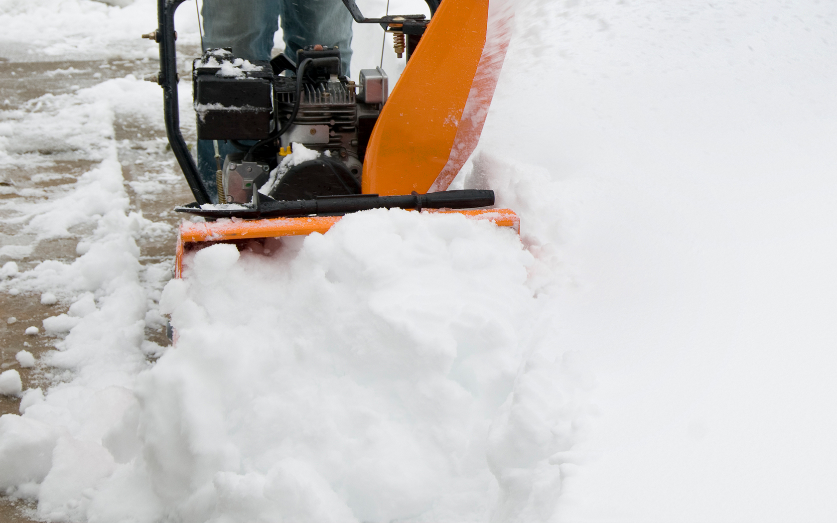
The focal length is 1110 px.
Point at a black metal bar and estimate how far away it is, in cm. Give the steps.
Pixel: (348, 204)
Opposite edges: (174, 209), (493, 196)
Apparent span = √((493 − 174)² + (209 − 196)²) = 319 px
True span ≈ 57.4 cm
Depth = focal length × true span / apparent span = 1110 × 57.4 / 319 = 199.7 cm
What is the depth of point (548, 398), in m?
1.635
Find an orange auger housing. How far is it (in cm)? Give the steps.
Pixel: (297, 229)
Opposite edges: (179, 237), (515, 214)
Apparent span = √((515 − 179)² + (237 − 214)²) = 337 px
True span ≈ 57.4 cm
Depth = focal length × true span / apparent span = 1110 × 57.4 / 337 = 189.1 cm
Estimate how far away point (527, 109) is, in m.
2.432
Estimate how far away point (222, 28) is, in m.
2.550
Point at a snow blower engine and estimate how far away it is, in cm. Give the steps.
Pixel: (286, 122)
Opposite edges: (196, 110), (370, 134)
Apparent span = √((370 − 196)² + (134 − 110)²) = 176 px
True span ≈ 35.4 cm
Depth = focal length × true span / apparent span = 1110 × 35.4 / 176 = 223.3 cm
